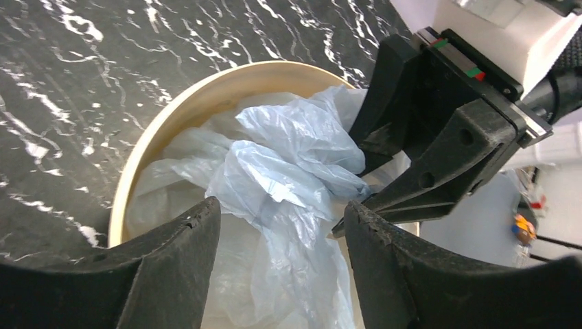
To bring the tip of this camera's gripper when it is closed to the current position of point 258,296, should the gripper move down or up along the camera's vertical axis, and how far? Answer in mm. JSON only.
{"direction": "down", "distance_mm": 74}

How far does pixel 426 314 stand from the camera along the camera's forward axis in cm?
6.3

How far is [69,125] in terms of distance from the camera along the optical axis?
343 millimetres

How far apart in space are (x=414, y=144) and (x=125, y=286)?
19.2 centimetres

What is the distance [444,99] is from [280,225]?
120 mm

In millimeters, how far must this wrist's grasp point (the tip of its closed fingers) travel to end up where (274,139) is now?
42

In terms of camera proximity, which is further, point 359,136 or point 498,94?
point 359,136

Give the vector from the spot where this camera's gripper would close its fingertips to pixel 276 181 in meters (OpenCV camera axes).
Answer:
(-0.003, -0.009, 0.029)

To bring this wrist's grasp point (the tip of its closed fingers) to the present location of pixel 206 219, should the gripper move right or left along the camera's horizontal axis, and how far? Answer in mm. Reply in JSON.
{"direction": "left", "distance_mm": 30}

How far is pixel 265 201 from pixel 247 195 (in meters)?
0.01

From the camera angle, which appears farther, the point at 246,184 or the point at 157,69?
the point at 157,69

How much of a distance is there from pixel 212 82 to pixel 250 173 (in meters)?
0.06

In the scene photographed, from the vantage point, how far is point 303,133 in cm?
17.0

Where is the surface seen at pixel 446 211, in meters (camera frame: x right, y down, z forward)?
(0.106, 0.029, 0.195)

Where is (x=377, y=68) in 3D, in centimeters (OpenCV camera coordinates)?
(5.2, -5.5, 16.6)

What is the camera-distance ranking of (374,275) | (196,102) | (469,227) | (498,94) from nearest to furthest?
(374,275) < (498,94) < (196,102) < (469,227)

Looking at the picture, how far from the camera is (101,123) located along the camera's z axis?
1.182 feet

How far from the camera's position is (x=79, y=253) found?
13.23 inches

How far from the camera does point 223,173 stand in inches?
7.12

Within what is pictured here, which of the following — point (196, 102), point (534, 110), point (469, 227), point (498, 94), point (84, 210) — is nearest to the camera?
point (498, 94)

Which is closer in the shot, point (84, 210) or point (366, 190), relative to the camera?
point (366, 190)

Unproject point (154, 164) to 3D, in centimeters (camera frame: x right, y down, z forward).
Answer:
(-10.2, -0.3, 23.0)

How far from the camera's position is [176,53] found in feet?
1.36

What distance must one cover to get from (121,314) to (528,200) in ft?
3.75

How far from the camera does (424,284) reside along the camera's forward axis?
0.206 feet

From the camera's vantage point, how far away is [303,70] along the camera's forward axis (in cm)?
22.2

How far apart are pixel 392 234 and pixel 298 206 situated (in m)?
0.10
